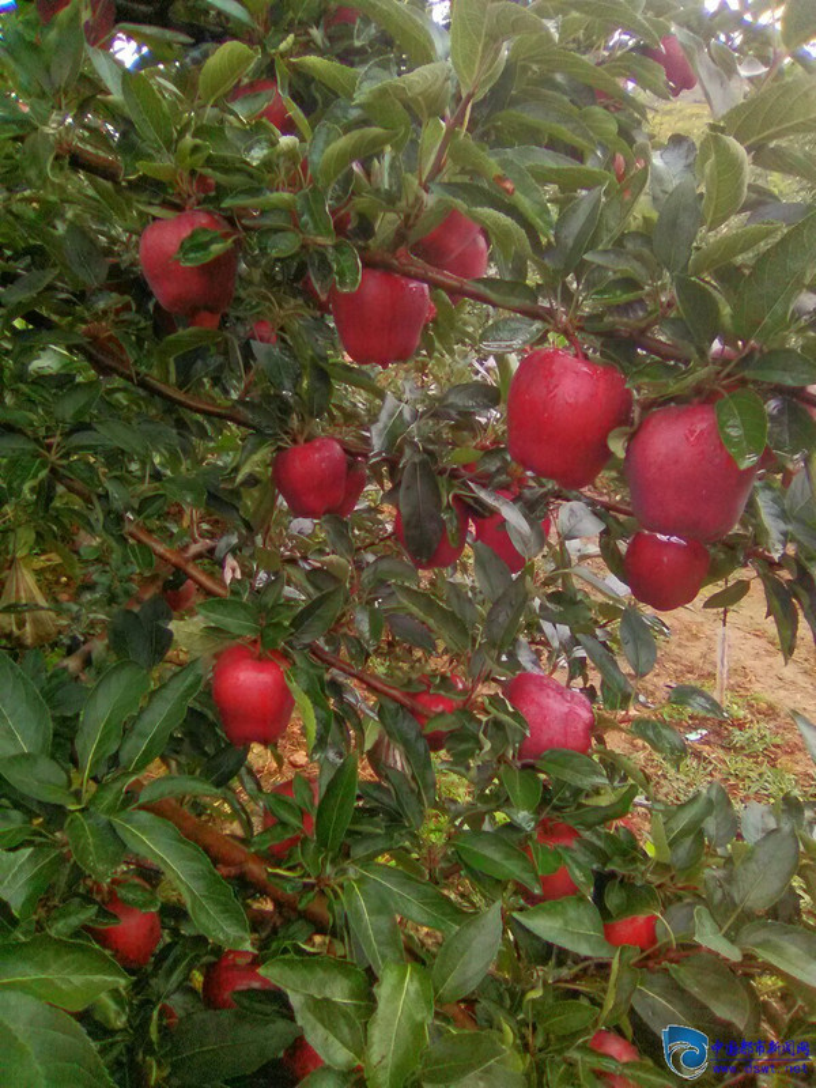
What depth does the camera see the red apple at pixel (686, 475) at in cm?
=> 53.1 centimetres
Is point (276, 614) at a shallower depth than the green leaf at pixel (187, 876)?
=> no
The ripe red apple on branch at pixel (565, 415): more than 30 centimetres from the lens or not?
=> yes
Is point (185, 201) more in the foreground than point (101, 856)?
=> no
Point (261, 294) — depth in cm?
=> 77.2 centimetres
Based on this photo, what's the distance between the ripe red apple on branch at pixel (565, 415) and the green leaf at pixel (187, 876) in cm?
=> 32.0 centimetres
